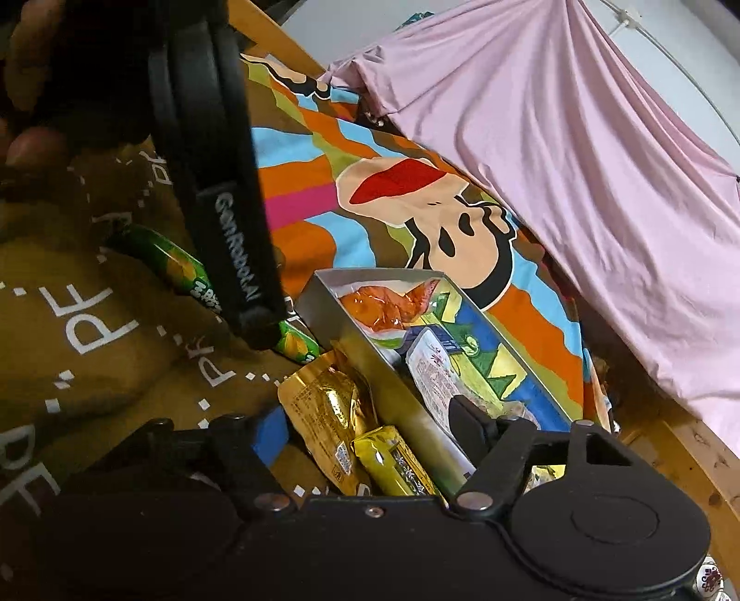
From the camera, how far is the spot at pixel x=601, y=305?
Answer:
about 593 mm
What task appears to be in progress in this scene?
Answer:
Sorting packaged snacks
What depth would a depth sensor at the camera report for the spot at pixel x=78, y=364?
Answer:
about 77 mm
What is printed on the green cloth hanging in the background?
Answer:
The hanging cloth is plain pink.
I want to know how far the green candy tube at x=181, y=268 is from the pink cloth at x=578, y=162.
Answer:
about 833 mm
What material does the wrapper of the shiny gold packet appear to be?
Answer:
It appears to be made of metallic foil or foil-like plastic.
